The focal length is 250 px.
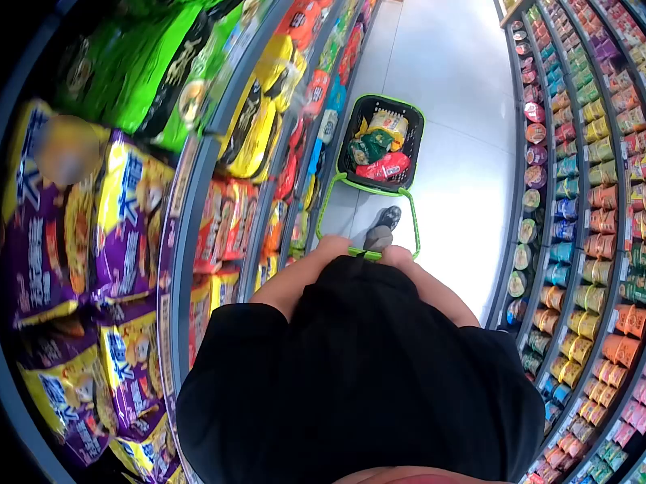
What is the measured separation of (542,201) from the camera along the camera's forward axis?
112.2 centimetres

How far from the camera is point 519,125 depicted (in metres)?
1.290

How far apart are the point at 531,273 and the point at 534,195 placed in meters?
0.518

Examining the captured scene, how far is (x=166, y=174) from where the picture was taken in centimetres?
29.4

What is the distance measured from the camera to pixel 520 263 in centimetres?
122.9

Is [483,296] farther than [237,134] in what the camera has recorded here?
Yes

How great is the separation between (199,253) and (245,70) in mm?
345

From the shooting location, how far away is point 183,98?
0.249 m

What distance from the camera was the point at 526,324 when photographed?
3.444 ft

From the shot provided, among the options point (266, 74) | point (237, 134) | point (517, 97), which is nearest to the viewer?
point (237, 134)

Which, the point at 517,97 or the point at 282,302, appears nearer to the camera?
the point at 282,302

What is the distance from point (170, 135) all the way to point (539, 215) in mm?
1931

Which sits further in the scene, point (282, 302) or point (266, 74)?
point (266, 74)

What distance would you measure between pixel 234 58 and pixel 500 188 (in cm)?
186.8

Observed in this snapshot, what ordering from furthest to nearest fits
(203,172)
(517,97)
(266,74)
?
(517,97) > (266,74) > (203,172)

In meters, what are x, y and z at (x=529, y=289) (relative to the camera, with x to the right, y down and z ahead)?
(1.297, 0.303, 1.148)

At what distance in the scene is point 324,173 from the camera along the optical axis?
134.7 centimetres

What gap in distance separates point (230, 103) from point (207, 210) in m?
0.200

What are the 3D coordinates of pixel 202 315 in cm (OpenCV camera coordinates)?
(-26.8, 15.9, 48.5)

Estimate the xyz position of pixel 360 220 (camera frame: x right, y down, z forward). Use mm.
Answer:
(226, -131, 1507)

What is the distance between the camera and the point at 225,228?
1.673 feet

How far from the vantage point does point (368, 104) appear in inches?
45.94

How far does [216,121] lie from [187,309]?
1.021 ft
